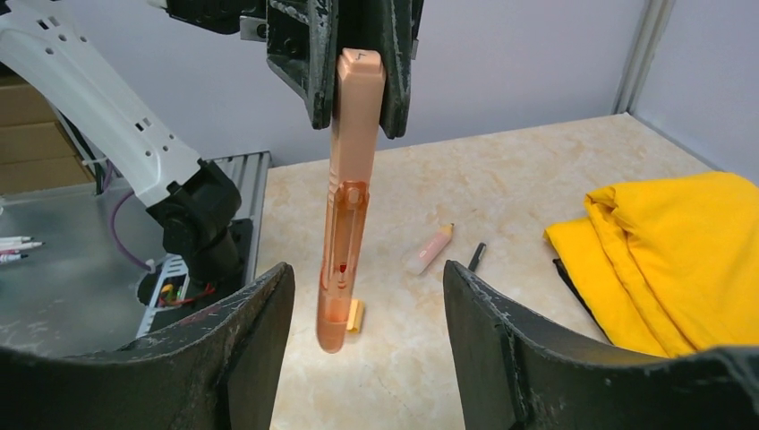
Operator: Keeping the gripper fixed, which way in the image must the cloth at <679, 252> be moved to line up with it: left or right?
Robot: left
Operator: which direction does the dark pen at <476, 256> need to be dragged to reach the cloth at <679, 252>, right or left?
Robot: right
